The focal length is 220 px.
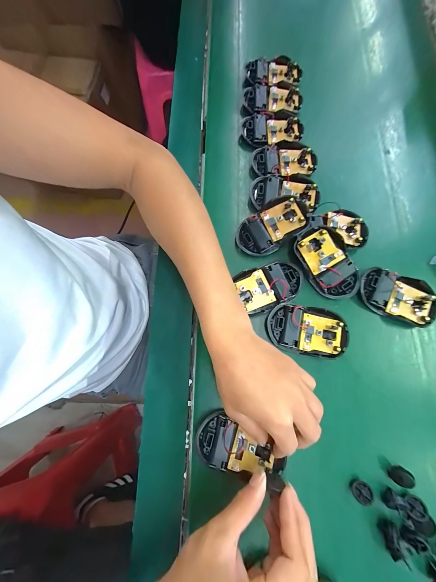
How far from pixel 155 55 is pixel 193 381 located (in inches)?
44.10

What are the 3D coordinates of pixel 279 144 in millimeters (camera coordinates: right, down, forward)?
(92, -220, 325)

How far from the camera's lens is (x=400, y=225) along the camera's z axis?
0.31 meters

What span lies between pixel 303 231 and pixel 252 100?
248 millimetres

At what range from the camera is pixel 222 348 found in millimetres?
200

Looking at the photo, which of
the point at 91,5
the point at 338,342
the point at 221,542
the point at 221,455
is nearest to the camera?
the point at 221,542

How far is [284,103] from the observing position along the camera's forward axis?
0.35 metres

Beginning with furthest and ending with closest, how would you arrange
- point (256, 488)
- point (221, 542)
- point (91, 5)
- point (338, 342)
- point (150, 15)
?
1. point (91, 5)
2. point (150, 15)
3. point (338, 342)
4. point (256, 488)
5. point (221, 542)

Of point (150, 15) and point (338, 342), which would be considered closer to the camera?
point (338, 342)

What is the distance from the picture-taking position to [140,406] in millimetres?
966

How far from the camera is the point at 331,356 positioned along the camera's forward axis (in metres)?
0.26

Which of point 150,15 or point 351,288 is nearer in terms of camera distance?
point 351,288

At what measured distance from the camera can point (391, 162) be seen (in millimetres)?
339

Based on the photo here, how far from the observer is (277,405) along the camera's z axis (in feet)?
0.59

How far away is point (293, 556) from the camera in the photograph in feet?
0.51

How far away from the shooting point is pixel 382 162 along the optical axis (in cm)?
33.6

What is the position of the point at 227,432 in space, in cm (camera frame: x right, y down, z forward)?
(1.0, 15.4, 23.6)

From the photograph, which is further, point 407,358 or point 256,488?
point 407,358

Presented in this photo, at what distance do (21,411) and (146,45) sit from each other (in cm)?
117.9

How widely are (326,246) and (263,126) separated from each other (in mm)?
223

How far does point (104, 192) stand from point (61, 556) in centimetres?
105.2

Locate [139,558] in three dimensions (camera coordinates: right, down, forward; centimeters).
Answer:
(-8.4, 28.4, 23.1)

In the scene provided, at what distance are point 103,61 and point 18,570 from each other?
1604mm
